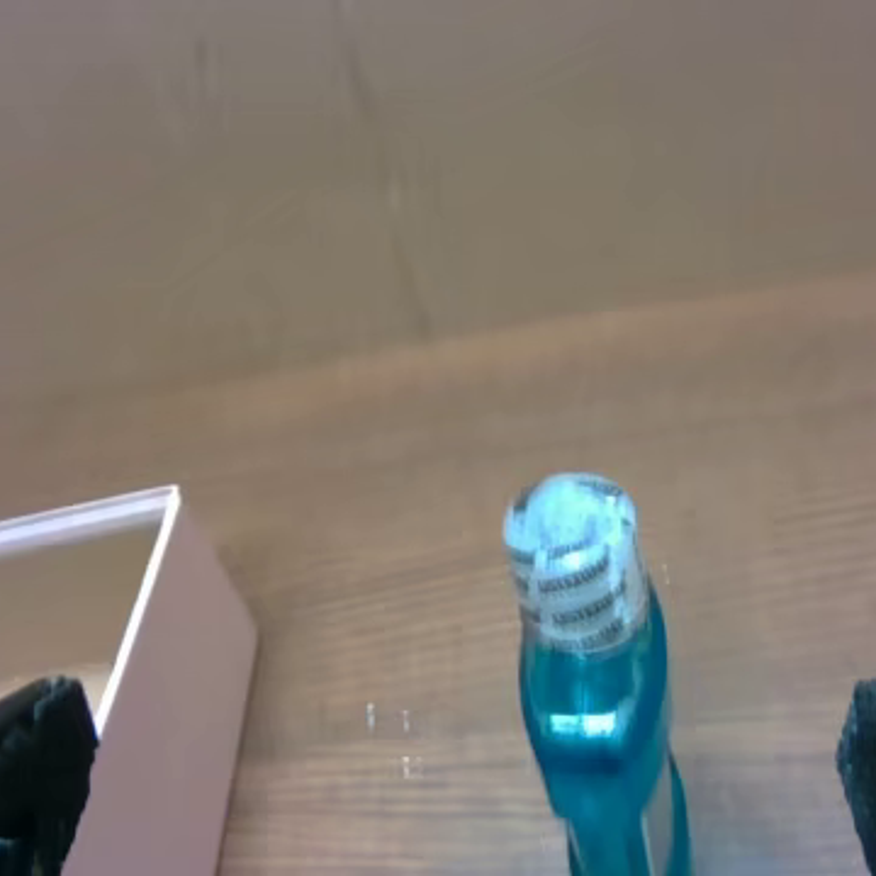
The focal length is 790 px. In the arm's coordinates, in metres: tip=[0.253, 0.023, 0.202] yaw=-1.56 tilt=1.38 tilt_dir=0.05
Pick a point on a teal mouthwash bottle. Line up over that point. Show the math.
Teal mouthwash bottle: pixel (594, 633)
Spot straight below the gripper: below the picture
Error right in the picture ≈ 0.019 m
Error up in the picture ≈ 0.066 m
Picture right, in the arm's axes = (cos(yaw), sin(yaw)) = (cos(-1.56), sin(-1.56)) = (0.011, -1.000)
Picture up, in the arm's axes = (-sin(yaw), cos(yaw)) = (1.000, 0.011)
Move = error right * picture right + error up * picture up = 0.019 * (0.011, -1.000) + 0.066 * (1.000, 0.011) = (0.066, -0.018) m
New position = tip + move = (0.253, 0.023) + (0.066, -0.018) = (0.319, 0.005) m
Length of the move = sqrt(0.066^2 + (-0.018)^2) = 0.068 m
Already lined up (within 0.02 m)? 0.068 >= 0.02, so no
